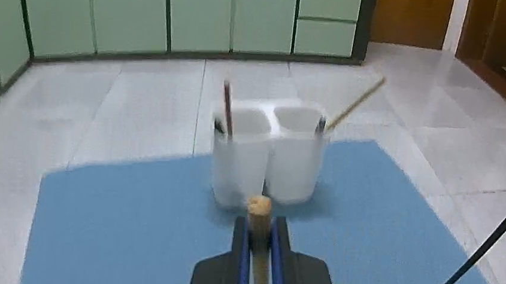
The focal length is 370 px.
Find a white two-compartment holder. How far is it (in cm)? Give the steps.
Position in the image: (275, 151)
Edge pixels: (212, 154), (323, 154)
Size in the image = 323 - 212 = 111 px
Real size ~ 14.0 cm
Distance = focal length * real size / size in the image = 370 * 14.0 / 111 = 46.7 cm
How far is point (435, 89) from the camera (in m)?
2.093
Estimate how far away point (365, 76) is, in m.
2.137
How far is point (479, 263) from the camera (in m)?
1.010
